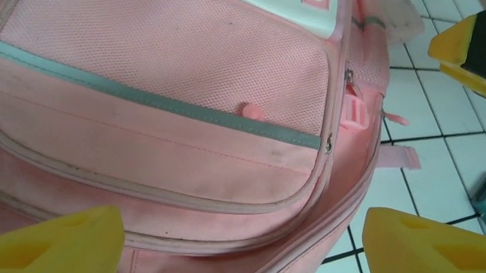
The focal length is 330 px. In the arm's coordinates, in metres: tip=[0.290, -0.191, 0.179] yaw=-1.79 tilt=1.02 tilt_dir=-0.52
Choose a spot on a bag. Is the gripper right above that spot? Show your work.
Bag: at (183, 58)
Going straight down, the gripper lands at: (154, 248)
Error right in the picture ~ 0.000 m
Error up in the picture ~ 0.116 m
Picture right, in the arm's axes = (cos(yaw), sin(yaw)) = (cos(-1.79), sin(-1.79)) = (-0.217, -0.976)
Picture up, in the arm's axes = (-sin(yaw), cos(yaw)) = (0.976, -0.217)
Move = error right * picture right + error up * picture up = 0.000 * (-0.217, -0.976) + 0.116 * (0.976, -0.217) = (0.113, -0.025) m
New position = tip + move = (0.290, -0.191) + (0.113, -0.025) = (0.403, -0.216) m
Distance to move = sqrt(0.113**2 + (-0.025)**2) = 0.116 m
Lined up (within 0.02 m)? 0.116 >= 0.02, so no
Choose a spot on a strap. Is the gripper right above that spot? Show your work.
Strap: at (391, 156)
Going straight down, the gripper lands at: (154, 248)
Error right in the picture ~ 0.262 m
Error up in the picture ~ 0.106 m
Picture right, in the arm's axes = (cos(yaw), sin(yaw)) = (cos(-1.79), sin(-1.79)) = (-0.217, -0.976)
Picture up, in the arm's axes = (-sin(yaw), cos(yaw)) = (0.976, -0.217)
Move = error right * picture right + error up * picture up = 0.262 * (-0.217, -0.976) + 0.106 * (0.976, -0.217) = (0.047, -0.279) m
New position = tip + move = (0.290, -0.191) + (0.047, -0.279) = (0.337, -0.470) m
Distance to move = sqrt(0.047**2 + (-0.279)**2) = 0.283 m
Lined up (within 0.02 m)? 0.283 >= 0.02, so no
